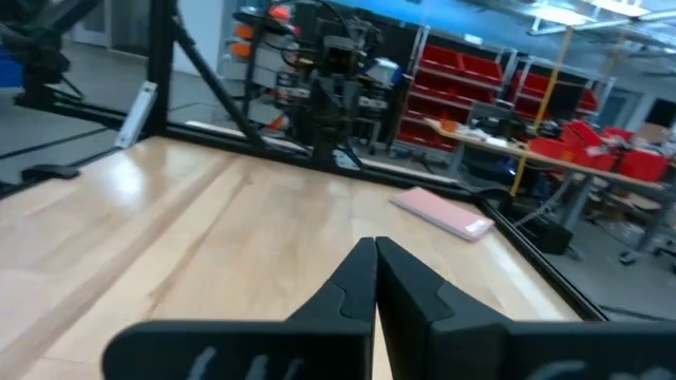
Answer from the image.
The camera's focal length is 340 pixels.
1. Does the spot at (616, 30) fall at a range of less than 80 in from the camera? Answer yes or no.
No.
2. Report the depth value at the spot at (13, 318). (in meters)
0.252 m.
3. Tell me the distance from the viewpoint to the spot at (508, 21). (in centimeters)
442.8 cm.
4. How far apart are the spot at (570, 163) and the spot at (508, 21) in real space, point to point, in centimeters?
287.0 cm.
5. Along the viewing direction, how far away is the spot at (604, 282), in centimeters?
250.8 cm.
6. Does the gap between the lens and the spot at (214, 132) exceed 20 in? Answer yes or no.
Yes.
